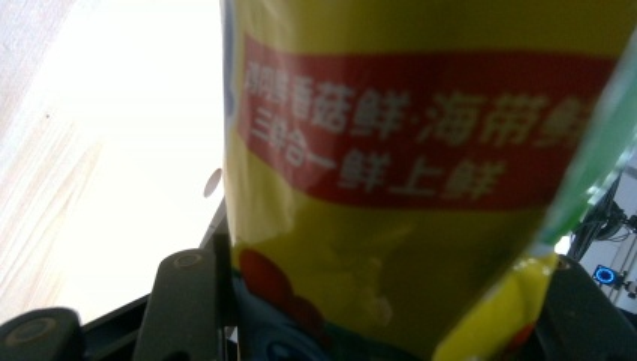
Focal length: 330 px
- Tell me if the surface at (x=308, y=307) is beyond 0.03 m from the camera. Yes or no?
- yes
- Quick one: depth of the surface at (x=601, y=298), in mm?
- The depth is 63 mm.
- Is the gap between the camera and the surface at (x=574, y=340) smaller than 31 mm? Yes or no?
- no
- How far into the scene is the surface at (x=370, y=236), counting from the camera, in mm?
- Depth: 54 mm.
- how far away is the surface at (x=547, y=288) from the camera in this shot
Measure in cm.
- I'd estimate 6.6 cm.
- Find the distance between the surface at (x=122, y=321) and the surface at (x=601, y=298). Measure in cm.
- Looks like 9.9 cm.
